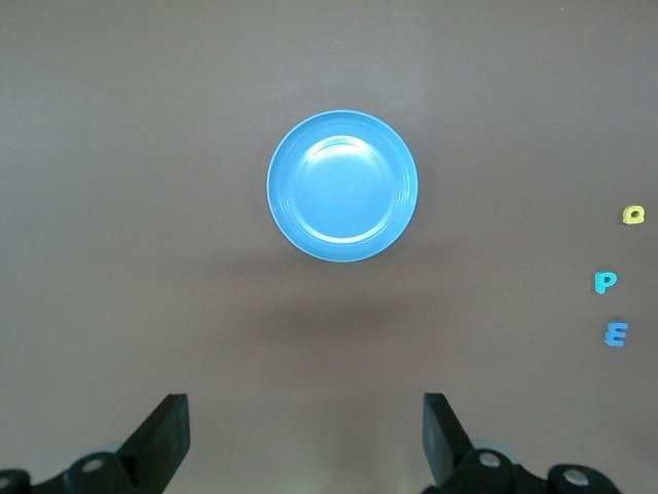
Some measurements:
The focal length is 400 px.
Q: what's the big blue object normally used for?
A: it's a plate, normally used for serving or eating food.
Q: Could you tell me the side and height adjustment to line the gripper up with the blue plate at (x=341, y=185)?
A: right: 2.2 centimeters; up: 11.7 centimeters
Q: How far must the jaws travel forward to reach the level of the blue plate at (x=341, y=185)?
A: 38.2 centimeters
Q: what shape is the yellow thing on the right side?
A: it's shaped like a letter, a rounded form with a hole in it and a flat bottom edge.
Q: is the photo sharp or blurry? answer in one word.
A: sharp
